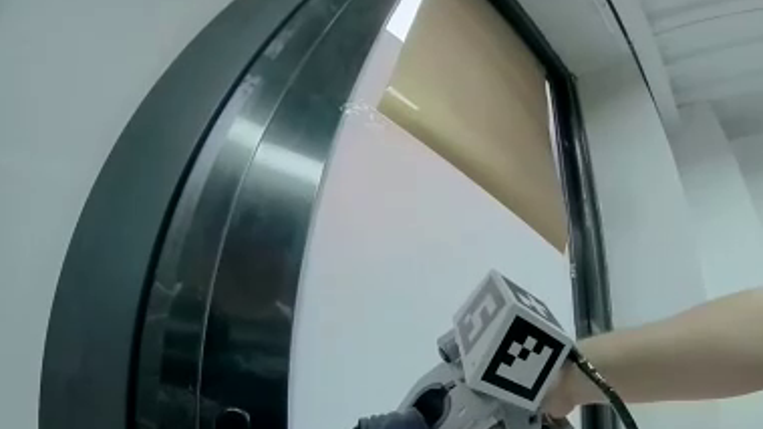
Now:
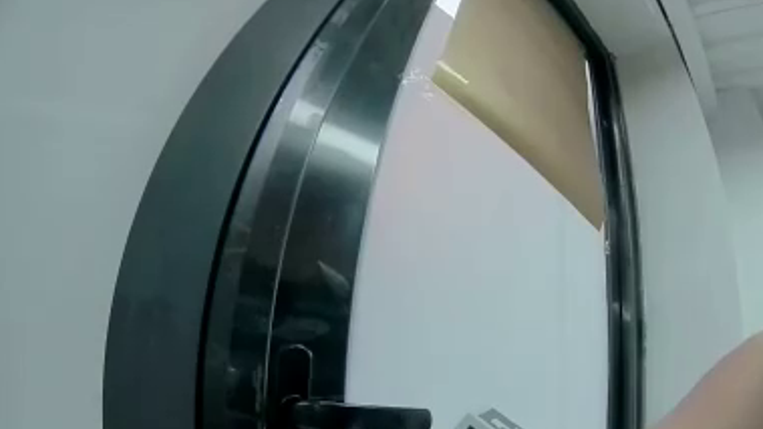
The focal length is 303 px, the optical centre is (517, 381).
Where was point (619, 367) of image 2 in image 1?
hidden
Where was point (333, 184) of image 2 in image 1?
[268, 222]
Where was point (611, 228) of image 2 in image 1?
[575, 249]
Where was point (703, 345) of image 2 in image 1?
hidden
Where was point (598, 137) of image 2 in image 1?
[560, 158]
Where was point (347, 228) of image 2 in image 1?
[284, 268]
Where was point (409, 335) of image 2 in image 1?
[356, 377]
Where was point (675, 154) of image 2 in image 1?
[637, 171]
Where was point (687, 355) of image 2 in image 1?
hidden
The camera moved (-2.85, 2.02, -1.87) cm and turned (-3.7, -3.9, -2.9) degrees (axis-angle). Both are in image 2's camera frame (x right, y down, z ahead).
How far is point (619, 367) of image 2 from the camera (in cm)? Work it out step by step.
Same point in image 1: hidden, so can't triangulate
Depth ~ 85.2 cm
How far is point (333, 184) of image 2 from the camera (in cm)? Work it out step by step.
Same point in image 1: (268, 222)
Lens distortion: too large to triangulate
Depth ~ 24.5 cm
